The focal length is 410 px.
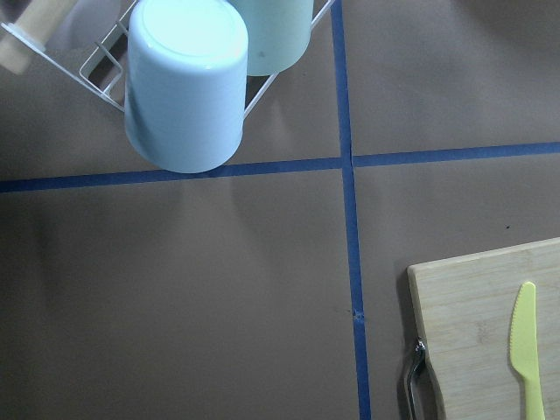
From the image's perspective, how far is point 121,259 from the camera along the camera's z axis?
1.141ft

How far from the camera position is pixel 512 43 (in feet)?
1.167

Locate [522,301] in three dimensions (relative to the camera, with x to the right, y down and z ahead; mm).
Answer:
(203, 75, 341)

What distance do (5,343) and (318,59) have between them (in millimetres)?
362

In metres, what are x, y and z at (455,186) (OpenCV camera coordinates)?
(0.152, -0.022, 0.354)

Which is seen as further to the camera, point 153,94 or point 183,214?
point 183,214

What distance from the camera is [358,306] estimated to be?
35.2 cm

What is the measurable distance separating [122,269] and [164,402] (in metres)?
0.119

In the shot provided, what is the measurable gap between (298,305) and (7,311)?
0.815 feet

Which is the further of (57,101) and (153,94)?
(57,101)

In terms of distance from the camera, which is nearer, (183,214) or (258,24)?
(258,24)

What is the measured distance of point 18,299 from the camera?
13.60 inches

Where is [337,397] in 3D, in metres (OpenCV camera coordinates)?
(0.049, 0.160, 0.352)

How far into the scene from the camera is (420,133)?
354mm

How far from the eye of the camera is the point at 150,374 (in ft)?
1.141

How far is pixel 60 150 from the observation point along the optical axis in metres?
0.347

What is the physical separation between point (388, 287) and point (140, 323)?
0.215m

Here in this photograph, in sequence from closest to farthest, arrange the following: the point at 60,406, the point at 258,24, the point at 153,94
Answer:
the point at 153,94 → the point at 258,24 → the point at 60,406

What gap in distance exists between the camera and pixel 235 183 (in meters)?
0.350

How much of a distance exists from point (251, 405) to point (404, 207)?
21.6cm

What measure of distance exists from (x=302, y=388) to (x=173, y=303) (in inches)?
5.24

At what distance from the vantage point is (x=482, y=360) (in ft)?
1.118

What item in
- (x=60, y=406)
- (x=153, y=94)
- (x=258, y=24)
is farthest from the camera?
(x=60, y=406)
